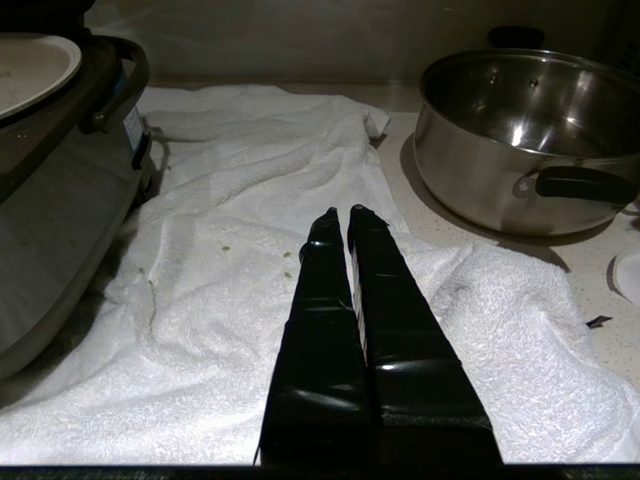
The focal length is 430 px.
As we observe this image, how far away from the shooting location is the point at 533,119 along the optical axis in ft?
1.76

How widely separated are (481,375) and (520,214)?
0.21 metres

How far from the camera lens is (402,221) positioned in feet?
1.52

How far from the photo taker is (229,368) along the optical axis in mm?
332

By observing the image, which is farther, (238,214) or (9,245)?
(238,214)

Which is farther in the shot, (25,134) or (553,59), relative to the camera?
(553,59)

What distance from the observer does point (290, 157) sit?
20.61 inches

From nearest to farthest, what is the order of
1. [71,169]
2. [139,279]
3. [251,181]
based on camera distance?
[71,169]
[139,279]
[251,181]

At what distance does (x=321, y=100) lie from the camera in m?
0.61

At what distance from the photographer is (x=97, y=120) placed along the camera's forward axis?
1.099ft

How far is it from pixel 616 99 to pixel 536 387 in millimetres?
381

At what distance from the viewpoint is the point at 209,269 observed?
0.40m

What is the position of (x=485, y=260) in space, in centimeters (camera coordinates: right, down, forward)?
(12.3, 1.6, 31.8)

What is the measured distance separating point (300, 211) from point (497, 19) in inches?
15.68

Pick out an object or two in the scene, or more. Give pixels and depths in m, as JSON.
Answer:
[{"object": "towel", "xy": [261, 280], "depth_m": 0.394}]

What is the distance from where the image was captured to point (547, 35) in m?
0.60

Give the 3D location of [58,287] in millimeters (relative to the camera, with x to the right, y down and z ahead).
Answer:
(-186, 34, 302)

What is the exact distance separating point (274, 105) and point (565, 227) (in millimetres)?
400
